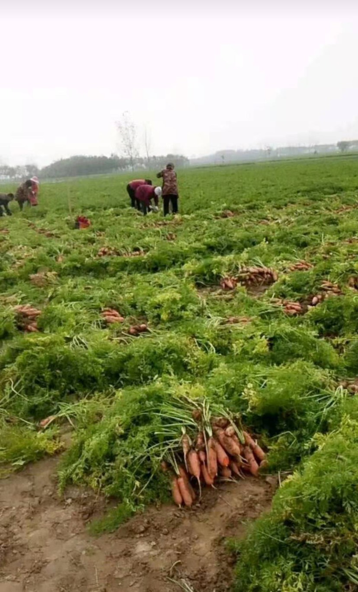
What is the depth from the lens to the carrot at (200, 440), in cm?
426.4
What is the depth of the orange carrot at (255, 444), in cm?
432.4
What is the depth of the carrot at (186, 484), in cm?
410.2
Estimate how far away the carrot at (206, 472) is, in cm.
414.1
